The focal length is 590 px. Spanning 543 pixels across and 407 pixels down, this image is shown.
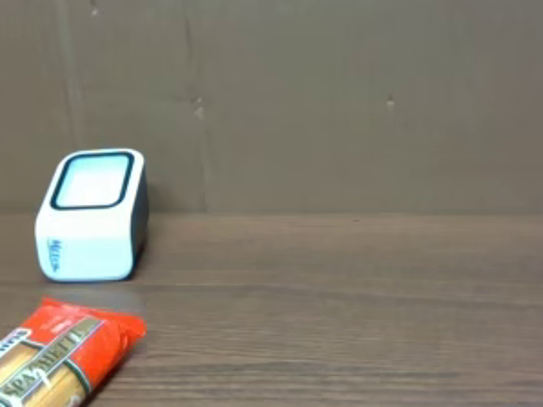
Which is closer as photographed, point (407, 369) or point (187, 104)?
point (407, 369)

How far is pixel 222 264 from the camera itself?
555 millimetres

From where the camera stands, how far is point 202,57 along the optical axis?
1.988ft

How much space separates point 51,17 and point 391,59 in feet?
1.155

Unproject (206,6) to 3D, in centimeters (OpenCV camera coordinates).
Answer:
(-6.6, -19.5, 58.7)

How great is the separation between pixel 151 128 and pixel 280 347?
1.037 feet

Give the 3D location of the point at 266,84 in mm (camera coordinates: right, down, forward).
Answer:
(-8, -120, 609)

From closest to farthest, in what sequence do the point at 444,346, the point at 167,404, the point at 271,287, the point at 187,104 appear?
the point at 167,404
the point at 444,346
the point at 271,287
the point at 187,104

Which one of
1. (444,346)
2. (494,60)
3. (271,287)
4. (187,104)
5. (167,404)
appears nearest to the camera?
(167,404)

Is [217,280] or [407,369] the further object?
[217,280]

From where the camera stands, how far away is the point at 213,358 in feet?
1.382

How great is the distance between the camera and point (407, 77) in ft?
1.933

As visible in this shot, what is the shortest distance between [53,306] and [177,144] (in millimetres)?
269

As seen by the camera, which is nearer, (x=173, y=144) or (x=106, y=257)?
(x=106, y=257)

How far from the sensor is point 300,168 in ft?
2.096

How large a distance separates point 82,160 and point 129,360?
243 mm

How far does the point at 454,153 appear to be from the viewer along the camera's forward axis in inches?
24.06

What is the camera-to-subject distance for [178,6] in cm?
58.9

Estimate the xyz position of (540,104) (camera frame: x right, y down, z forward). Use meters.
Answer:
(0.246, -0.091, 0.583)

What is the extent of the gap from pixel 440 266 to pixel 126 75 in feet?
1.212

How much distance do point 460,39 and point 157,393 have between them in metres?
0.415

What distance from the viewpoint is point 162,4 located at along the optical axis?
59.1cm

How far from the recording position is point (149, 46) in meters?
0.609
